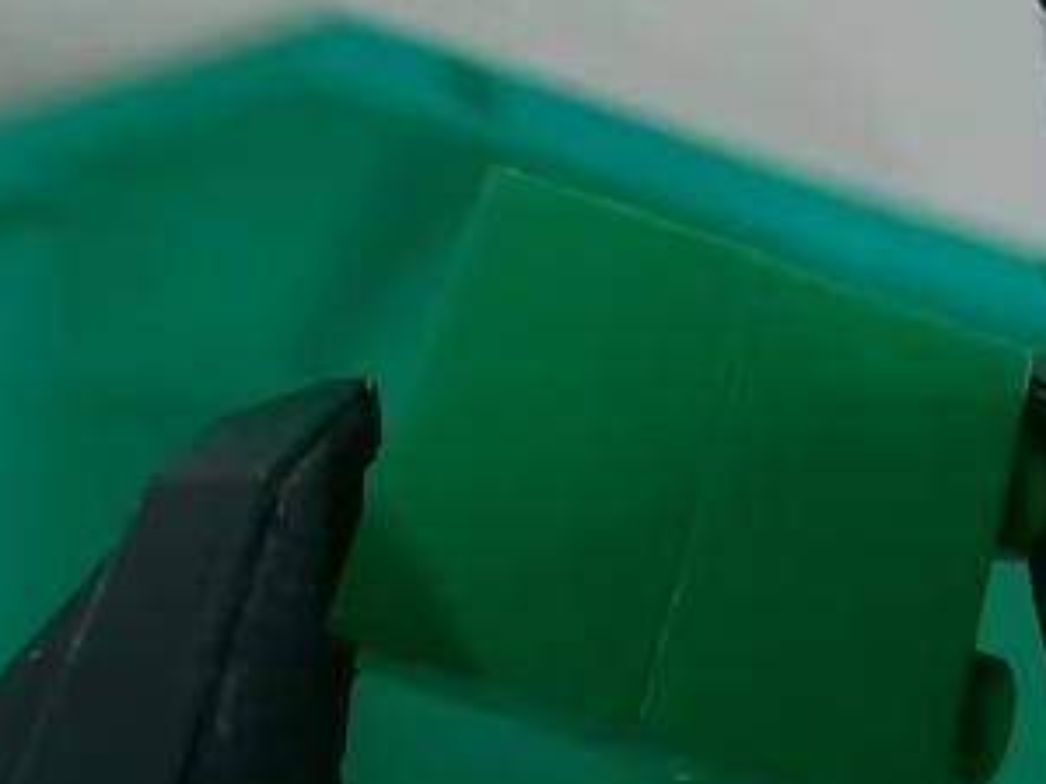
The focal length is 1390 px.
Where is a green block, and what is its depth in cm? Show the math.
Location: (697, 533)
Edge pixels: (622, 742), (773, 257)
Span in the image = sqrt((773 - 622)**2 + (742 - 257)**2) = 508 px
True span ~ 3.3 cm
Depth = focal length * true span / span in the image = 1390 * 3.3 / 508 = 9.0 cm
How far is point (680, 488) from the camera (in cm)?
9.0
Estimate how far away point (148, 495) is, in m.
0.08
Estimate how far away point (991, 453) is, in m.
0.09
